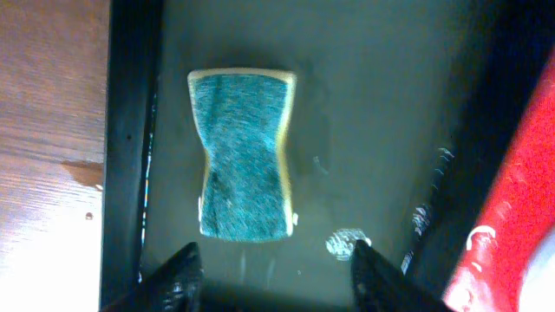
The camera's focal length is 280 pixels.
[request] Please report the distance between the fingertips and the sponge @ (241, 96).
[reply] 7.8 centimetres
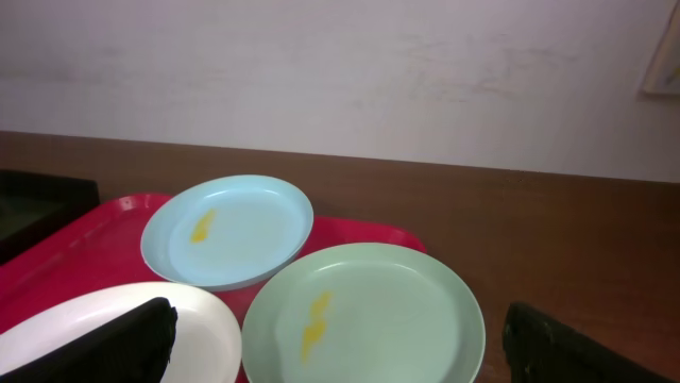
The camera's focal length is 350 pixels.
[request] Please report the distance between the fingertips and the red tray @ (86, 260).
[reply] 39.4 centimetres
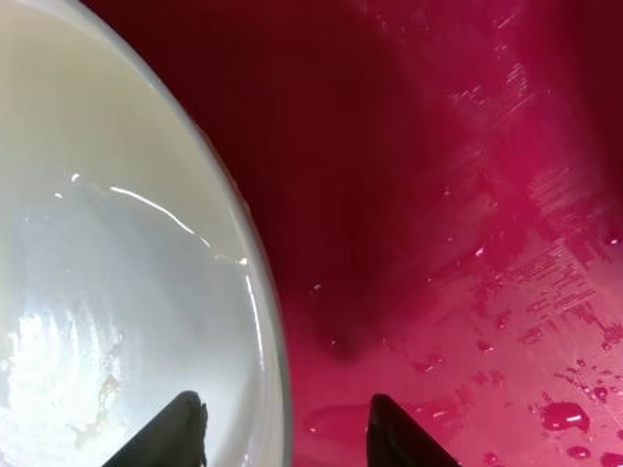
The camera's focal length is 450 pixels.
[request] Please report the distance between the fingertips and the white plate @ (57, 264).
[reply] 6.9 centimetres
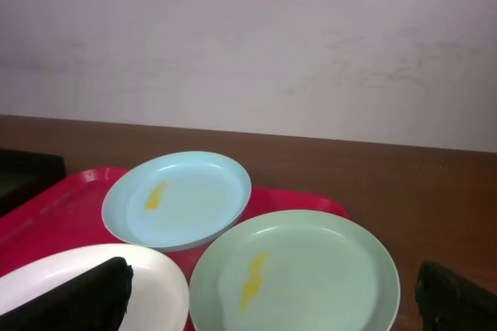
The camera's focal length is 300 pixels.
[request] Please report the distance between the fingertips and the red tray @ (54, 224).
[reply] 39.4 centimetres
